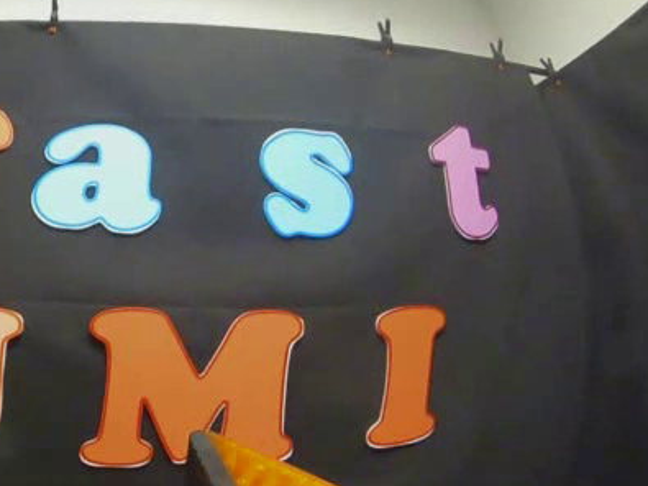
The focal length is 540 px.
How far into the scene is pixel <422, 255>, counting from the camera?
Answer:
Approx. 99.5cm.
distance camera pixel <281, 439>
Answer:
Approx. 82.3cm.
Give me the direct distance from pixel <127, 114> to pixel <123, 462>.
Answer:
Approx. 66.4cm.
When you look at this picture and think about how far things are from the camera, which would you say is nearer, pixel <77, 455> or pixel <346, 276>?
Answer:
Pixel <77, 455>.
